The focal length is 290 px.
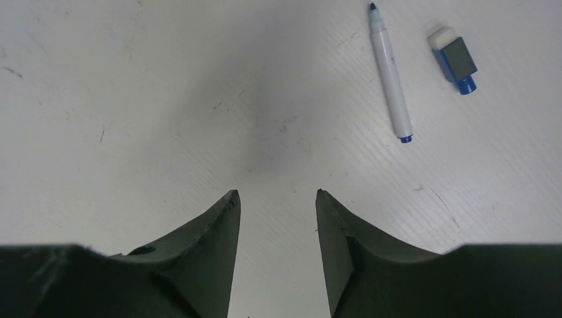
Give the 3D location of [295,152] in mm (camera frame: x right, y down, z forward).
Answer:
(10, -7, 200)

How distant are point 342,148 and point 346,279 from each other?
12.8 cm

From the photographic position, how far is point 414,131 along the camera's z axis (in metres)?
0.189

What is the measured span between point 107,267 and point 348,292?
6.0 centimetres

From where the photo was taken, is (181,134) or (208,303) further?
(181,134)

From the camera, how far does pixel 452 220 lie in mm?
213

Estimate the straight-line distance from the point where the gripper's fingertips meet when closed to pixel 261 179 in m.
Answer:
0.063

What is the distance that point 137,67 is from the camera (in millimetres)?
186

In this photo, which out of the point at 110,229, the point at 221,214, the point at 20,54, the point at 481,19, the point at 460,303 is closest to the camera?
the point at 460,303

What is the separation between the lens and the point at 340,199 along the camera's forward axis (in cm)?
21.2

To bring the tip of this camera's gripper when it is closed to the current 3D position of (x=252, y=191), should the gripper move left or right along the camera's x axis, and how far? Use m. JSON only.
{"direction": "left", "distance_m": 0.020}

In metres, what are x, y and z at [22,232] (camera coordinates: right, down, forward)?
(-0.225, 0.062, 0.247)

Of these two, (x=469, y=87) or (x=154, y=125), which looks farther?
(x=154, y=125)

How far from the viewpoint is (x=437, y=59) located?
17.0 centimetres

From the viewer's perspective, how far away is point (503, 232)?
21.4cm

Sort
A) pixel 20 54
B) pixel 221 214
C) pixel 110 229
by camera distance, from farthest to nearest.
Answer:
1. pixel 110 229
2. pixel 20 54
3. pixel 221 214

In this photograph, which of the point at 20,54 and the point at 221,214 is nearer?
the point at 221,214

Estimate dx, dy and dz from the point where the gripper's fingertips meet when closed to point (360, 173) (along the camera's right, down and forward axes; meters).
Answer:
(0.057, -0.010, 0.054)

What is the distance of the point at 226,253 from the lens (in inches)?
4.18

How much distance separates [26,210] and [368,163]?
28.0 centimetres

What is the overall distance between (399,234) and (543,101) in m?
0.126

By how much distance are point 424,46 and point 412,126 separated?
0.050 metres

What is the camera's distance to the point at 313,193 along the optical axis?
212 millimetres

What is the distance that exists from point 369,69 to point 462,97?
62 millimetres

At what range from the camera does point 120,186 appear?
222 millimetres

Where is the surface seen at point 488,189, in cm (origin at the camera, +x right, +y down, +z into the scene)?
(14.6, 2.0, 20.1)

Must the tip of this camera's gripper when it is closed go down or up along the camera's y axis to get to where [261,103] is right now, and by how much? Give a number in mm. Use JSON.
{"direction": "up", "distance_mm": 56}
